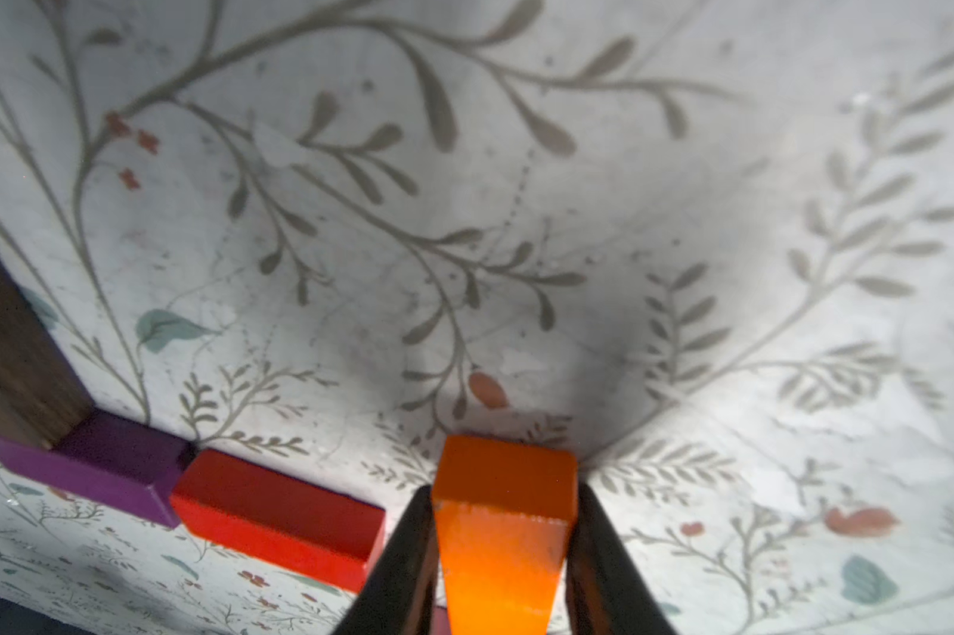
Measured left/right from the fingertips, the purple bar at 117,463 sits 116 mm to the left.
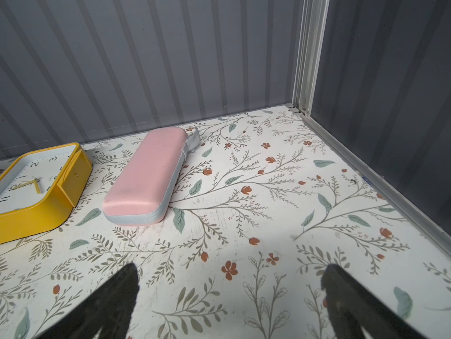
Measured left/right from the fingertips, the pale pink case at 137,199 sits 115 mm to the left.
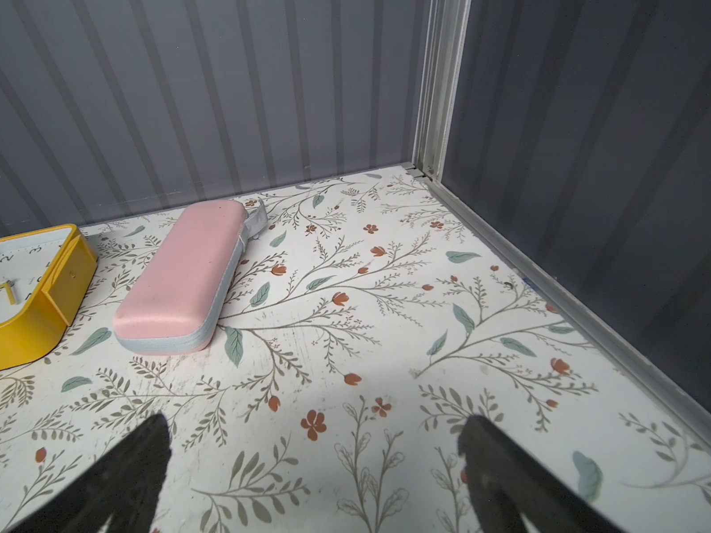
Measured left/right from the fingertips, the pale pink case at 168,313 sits 115 mm to the left.
